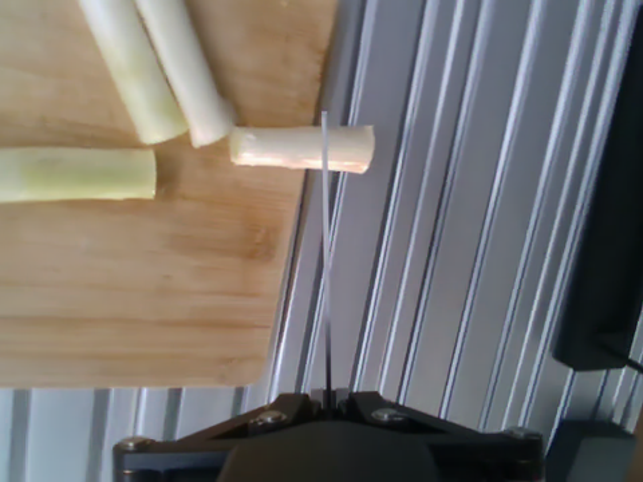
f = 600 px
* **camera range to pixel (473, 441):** 4.5 inches
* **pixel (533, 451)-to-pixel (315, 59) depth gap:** 8.2 inches
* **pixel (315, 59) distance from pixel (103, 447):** 9.8 inches
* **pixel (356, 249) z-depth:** 15.0 inches
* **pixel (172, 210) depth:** 12.5 inches
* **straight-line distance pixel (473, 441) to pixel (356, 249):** 10.6 inches
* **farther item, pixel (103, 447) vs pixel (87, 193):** Pixel (103, 447)
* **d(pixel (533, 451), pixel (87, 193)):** 9.3 inches
